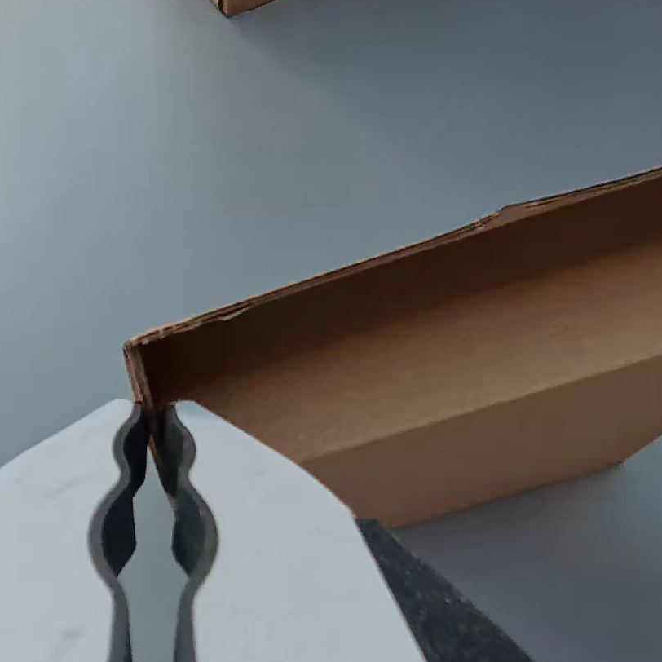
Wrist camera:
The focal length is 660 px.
### Checking: how far is the brown cardboard box at (x=474, y=402) from my camera right now? A rough figure will do.
15 centimetres

### Give the depth of the spot at pixel (x=155, y=116) relative to the camera. A rough figure will do.
34 centimetres

### How far away from the viewer does the spot at pixel (x=650, y=481) sit? A rough figure will do.
26 centimetres

### What's the extra depth of the spot at pixel (x=320, y=174) beyond the spot at pixel (x=391, y=468)? A rough figure will do.
16 centimetres

### Identify the one closer to the camera: the spot at pixel (x=295, y=438) or the spot at pixel (x=92, y=267).
The spot at pixel (x=295, y=438)

